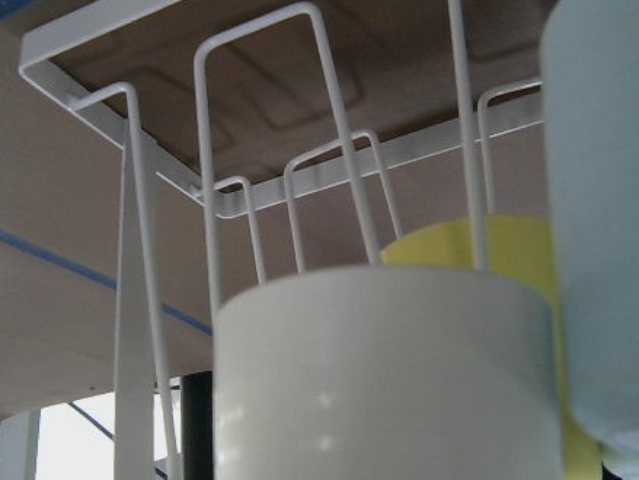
Estimate the distance between the camera and the spot at pixel 109,282. No need to be exact.
Answer:
17 in or so.
The spot at pixel 527,47 is how far from the camera? No need to be exact.
Answer:
Maybe 10 in.
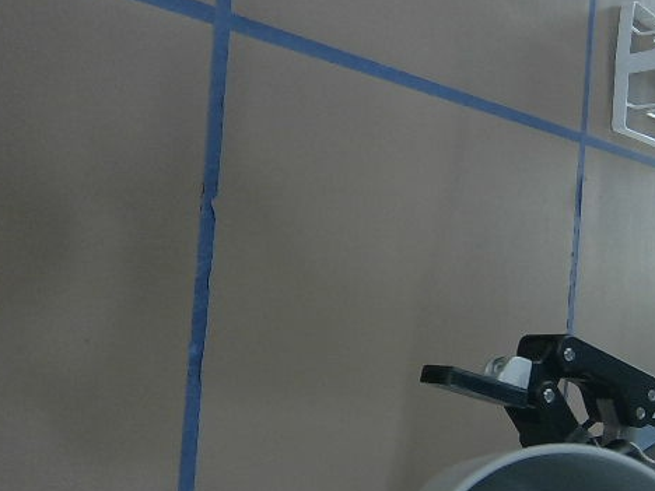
Estimate the distance between the camera and the spot at pixel 282,453. No need to be exact.
Answer:
16 in or so.
The spot at pixel 130,239 is how far from the camera? No need to be exact.
Answer:
Maybe 13 in.
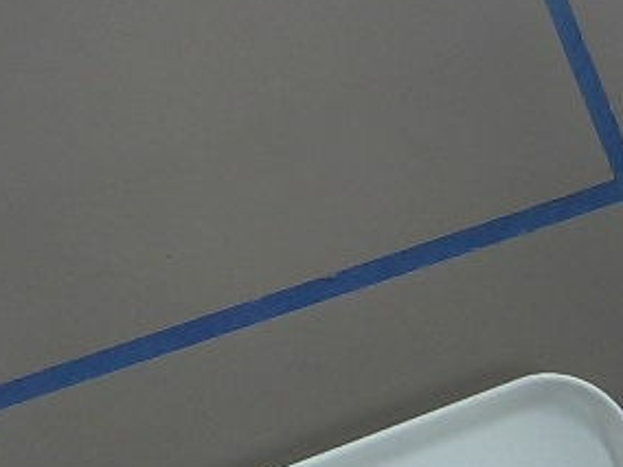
Estimate the distance between the camera and the spot at pixel 437,33. No need to be exact.
Answer:
18 in or so.
The spot at pixel 139,452 is how far from the camera? No need to be exact.
Answer:
Maybe 17 in.
